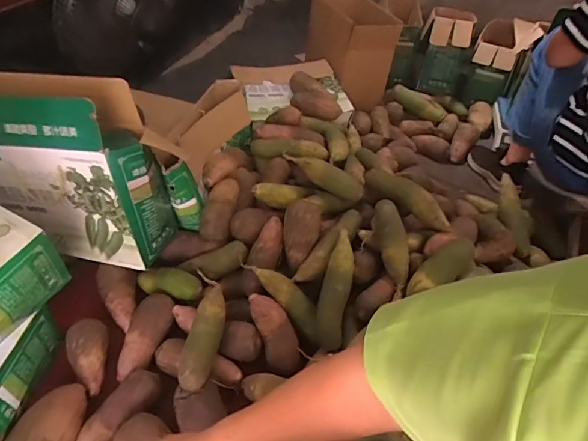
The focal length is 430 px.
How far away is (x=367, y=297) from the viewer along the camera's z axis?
34.14 inches

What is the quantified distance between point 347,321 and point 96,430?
485mm

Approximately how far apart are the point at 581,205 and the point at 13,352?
120.8 cm

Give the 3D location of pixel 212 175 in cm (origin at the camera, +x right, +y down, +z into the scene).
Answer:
(-20.8, -11.4, 110.8)

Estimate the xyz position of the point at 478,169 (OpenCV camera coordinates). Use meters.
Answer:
(0.597, -0.164, 1.402)

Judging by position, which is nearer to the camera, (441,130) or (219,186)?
(219,186)

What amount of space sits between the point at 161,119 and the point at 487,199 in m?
0.98

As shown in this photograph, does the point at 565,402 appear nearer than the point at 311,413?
Yes

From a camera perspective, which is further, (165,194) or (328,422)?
(165,194)

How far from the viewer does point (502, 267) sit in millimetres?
988

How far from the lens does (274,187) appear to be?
3.192 feet

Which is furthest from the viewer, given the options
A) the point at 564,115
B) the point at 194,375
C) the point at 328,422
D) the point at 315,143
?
the point at 315,143

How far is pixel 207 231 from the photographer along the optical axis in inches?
39.00

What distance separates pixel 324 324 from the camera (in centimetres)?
84.6

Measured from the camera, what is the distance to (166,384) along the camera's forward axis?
2.752ft

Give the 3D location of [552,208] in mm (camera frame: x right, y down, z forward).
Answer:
(783, -37, 1315)

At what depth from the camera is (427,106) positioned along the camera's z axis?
156.3 centimetres

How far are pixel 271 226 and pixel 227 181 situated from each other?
154mm

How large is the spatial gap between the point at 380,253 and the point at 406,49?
119.3 centimetres

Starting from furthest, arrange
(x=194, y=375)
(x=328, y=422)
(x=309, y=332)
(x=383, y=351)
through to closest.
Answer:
(x=309, y=332) → (x=194, y=375) → (x=328, y=422) → (x=383, y=351)

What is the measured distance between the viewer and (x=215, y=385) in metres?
0.79

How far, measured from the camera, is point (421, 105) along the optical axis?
5.142 ft

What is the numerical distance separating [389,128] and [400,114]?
81 millimetres
